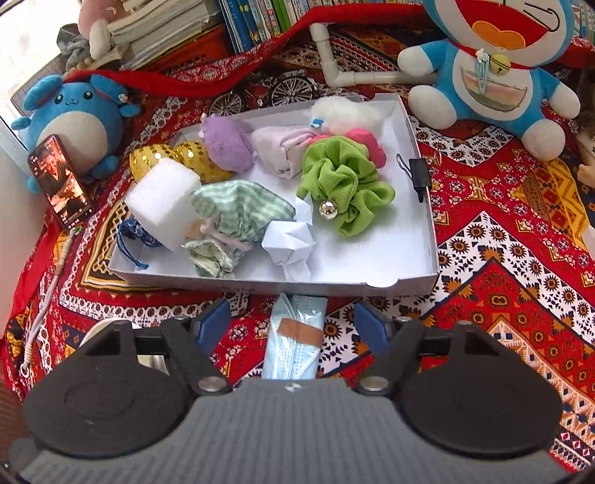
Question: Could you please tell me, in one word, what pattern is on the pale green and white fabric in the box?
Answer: Gingham

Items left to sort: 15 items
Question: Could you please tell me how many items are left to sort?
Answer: There are 15 items left to sort.

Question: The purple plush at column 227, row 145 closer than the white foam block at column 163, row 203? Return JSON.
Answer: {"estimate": false}

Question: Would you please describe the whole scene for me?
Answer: A shallow white box holding scrunchies, a white block and other small soft items sits on a red patterned cloth. Blue plush toys, a phone and a row of books surround it, and a light-blue packet lies in front of the box. The dark gripper is visible at the bottom of the view.

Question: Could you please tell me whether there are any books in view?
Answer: Yes, there are books along the top of the photo.

